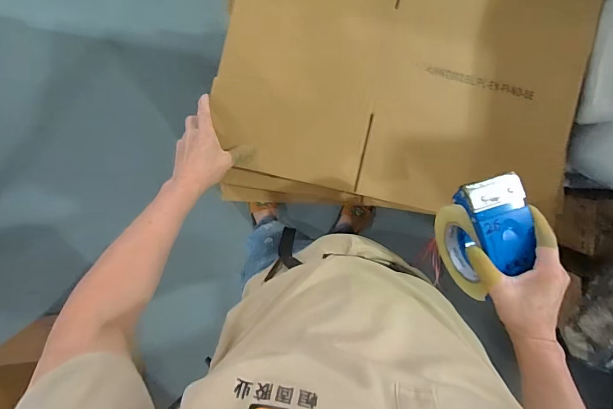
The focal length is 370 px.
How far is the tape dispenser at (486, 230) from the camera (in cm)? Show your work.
Endpoints: (453, 195), (485, 299)
Actual size ≈ 14.3 cm
Size in the image = √((485 - 453)² + (299 - 195)²) = 109 px
Depth = focal length × actual size / size in the image = 370 × 14.3 / 109 = 48.5 cm
